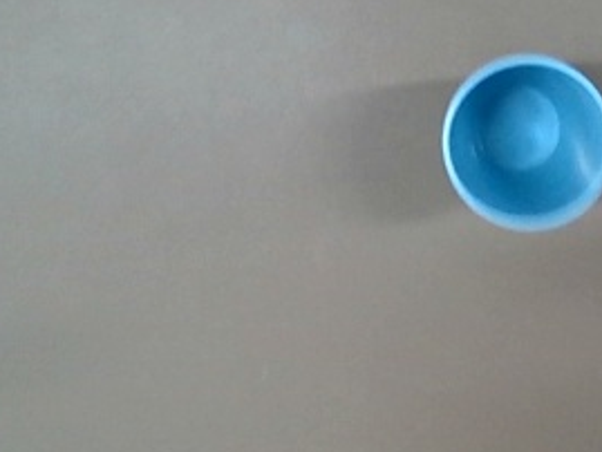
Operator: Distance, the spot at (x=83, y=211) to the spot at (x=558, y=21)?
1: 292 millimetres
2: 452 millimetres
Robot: 1: 292 millimetres
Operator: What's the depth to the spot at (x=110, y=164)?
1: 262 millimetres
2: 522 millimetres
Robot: 2: 522 millimetres
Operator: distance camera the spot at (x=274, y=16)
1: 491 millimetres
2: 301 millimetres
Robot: 1: 491 millimetres
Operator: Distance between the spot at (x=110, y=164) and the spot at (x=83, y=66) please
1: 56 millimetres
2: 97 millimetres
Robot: 1: 56 millimetres
